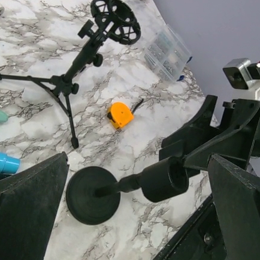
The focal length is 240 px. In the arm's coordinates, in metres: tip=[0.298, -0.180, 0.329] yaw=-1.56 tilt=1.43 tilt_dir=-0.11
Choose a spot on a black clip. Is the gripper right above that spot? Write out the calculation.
Black clip: pixel (163, 179)
Where the gripper would land: (20, 219)
Offset right in the image ≈ 0.083 m
Offset up in the image ≈ 0.020 m
Image right, in the arm's axes = (cos(yaw), sin(yaw)) = (cos(-1.56), sin(-1.56)) = (0.011, -1.000)
Image up, in the arm's axes = (-sin(yaw), cos(yaw)) = (1.000, 0.011)
Move = offset right × image right + offset up × image up = 0.083 × (0.011, -1.000) + 0.020 × (1.000, 0.011) = (0.021, -0.083) m
Target = tip + move = (0.298, -0.180) + (0.021, -0.083) = (0.319, -0.263) m
Length of the move = √(0.021² + (-0.083)²) = 0.086 m
Lined up (within 0.02 m)? 0.086 ≥ 0.02, so no
